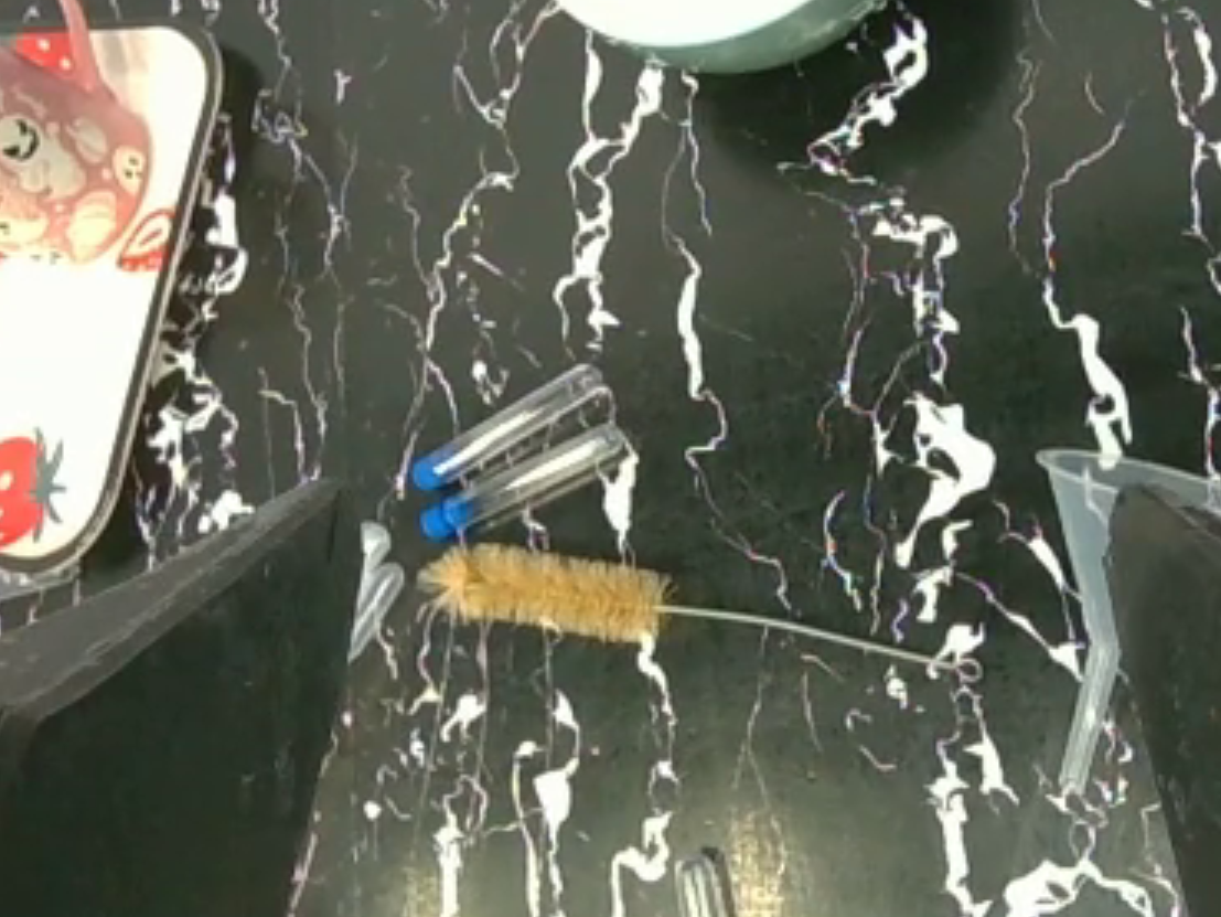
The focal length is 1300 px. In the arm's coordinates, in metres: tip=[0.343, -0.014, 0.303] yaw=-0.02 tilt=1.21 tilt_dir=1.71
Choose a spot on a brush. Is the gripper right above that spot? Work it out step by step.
Brush: pixel (550, 594)
Going straight down, the gripper lands at: (1099, 663)
Gap right in the image ≈ -0.188 m
Gap up in the image ≈ 0.029 m
Image right, in the arm's axes = (cos(yaw), sin(yaw)) = (cos(-0.02), sin(-0.02)) = (1.000, -0.020)
Image up, in the arm's axes = (-sin(yaw), cos(yaw)) = (0.020, 1.000)
Move = gap right × image right + gap up × image up = -0.188 × (1.000, -0.020) + 0.029 × (0.020, 1.000) = (-0.187, 0.033) m
Target = tip + move = (0.343, -0.014) + (-0.187, 0.033) = (0.156, 0.019) m
Distance to move = √((-0.187)² + 0.033²) = 0.190 m
Lined up (within 0.02 m)? 0.190 ≥ 0.02, so no
